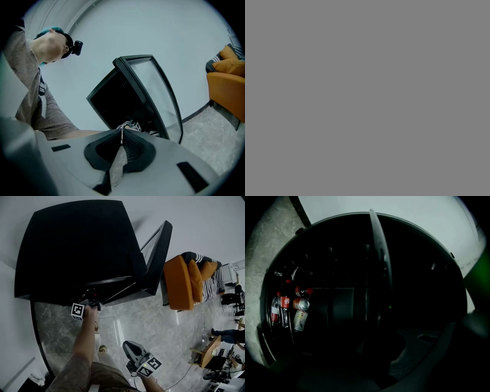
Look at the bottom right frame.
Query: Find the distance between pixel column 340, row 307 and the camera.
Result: 29.0 cm
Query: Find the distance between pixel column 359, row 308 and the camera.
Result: 29.5 cm
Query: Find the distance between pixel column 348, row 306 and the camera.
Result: 29.4 cm
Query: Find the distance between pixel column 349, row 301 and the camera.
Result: 29.9 cm
